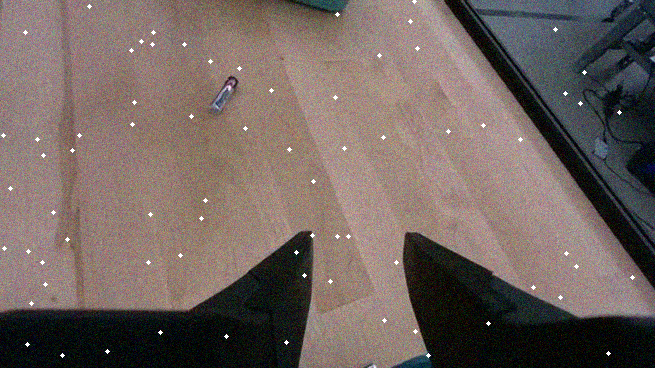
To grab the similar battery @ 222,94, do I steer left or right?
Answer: Left.
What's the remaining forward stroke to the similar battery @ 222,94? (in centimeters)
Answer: Around 21.6cm forward.
